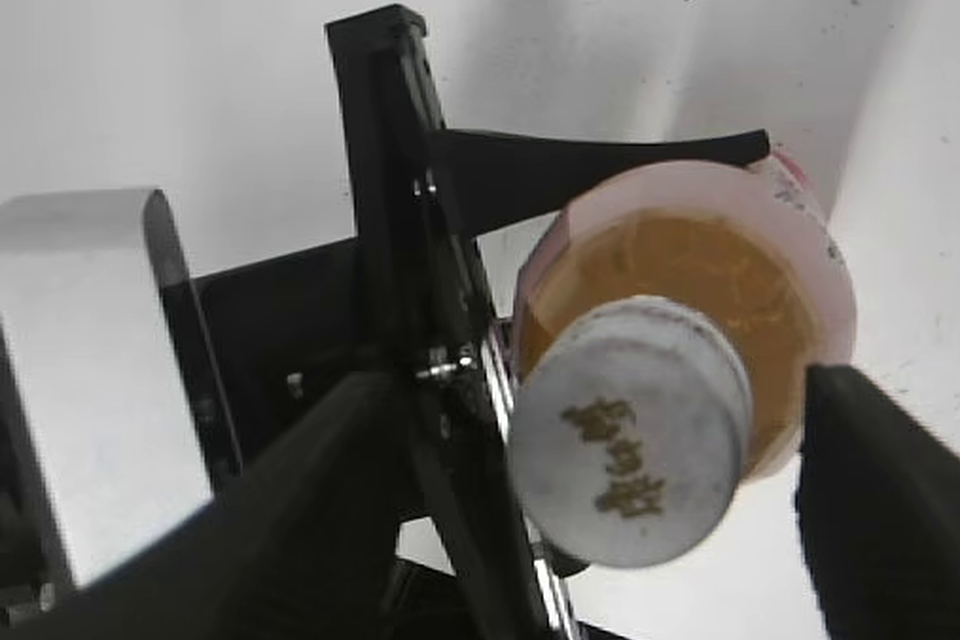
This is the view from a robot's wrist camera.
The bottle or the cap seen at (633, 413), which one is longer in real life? the bottle
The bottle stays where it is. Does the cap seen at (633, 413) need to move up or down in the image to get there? up
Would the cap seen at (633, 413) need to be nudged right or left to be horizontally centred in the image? left
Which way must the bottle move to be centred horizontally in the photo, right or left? left
